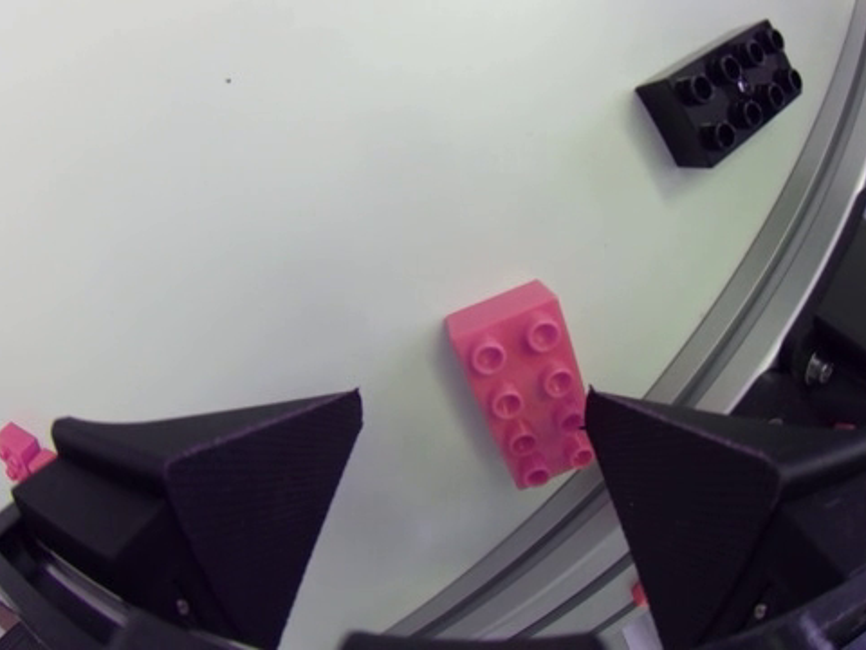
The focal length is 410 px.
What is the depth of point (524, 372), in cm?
11.4
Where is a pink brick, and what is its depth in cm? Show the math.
Location: (511, 342)
Opposite edges: (480, 405), (577, 366)
Apparent span = sqrt((577 - 480)^2 + (405 - 366)^2) = 105 px
Real span ≈ 3.0 cm
Depth = focal length * real span / apparent span = 410 * 3.0 / 105 = 11.7 cm
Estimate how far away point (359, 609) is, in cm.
17.1
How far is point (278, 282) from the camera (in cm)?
11.7
